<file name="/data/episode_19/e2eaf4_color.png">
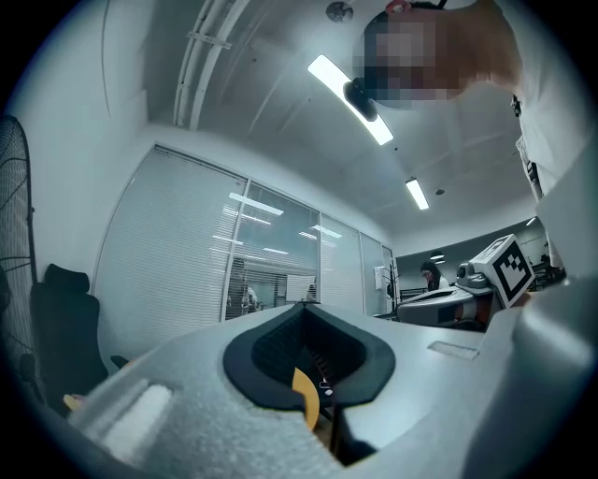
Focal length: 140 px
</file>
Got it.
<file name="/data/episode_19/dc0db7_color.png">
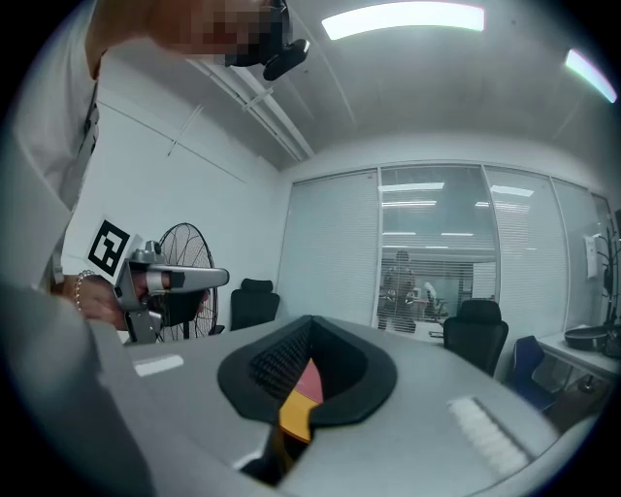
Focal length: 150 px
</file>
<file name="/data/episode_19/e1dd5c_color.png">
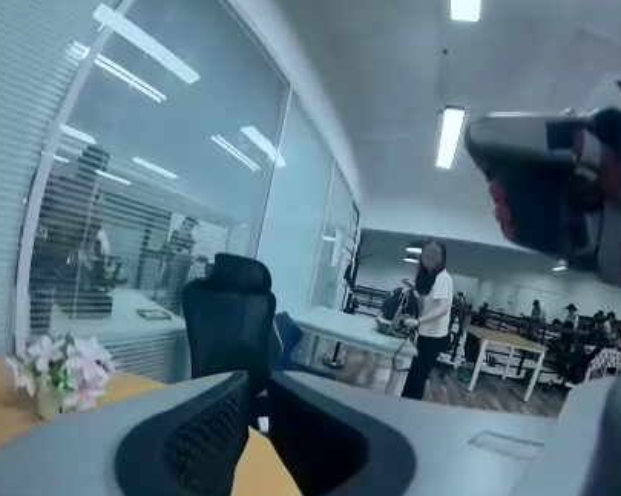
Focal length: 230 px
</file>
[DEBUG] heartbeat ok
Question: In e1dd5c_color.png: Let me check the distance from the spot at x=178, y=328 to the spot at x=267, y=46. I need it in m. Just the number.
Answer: 1.68

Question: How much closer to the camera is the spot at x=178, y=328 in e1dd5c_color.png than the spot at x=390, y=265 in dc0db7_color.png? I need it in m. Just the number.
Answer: 0.29

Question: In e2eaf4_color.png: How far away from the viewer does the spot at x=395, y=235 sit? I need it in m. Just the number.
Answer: 3.96

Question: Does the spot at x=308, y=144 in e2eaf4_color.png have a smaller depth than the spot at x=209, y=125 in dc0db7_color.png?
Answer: No

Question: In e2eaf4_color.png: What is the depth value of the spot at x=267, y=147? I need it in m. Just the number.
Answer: 1.78

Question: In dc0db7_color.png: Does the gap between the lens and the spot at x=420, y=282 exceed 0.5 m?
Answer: Yes

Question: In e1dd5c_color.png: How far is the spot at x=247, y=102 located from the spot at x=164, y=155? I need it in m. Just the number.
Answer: 0.63

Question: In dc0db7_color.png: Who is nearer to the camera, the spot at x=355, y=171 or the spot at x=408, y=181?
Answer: spot at x=408, y=181

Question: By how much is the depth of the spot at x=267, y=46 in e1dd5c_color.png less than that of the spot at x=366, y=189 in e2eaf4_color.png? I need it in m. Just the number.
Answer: 1.93

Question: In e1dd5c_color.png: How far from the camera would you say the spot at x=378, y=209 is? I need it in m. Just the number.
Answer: 4.44

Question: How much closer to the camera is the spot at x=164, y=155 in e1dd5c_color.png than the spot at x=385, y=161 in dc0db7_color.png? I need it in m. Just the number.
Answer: 0.61

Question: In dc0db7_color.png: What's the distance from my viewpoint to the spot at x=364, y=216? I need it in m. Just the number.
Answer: 1.36

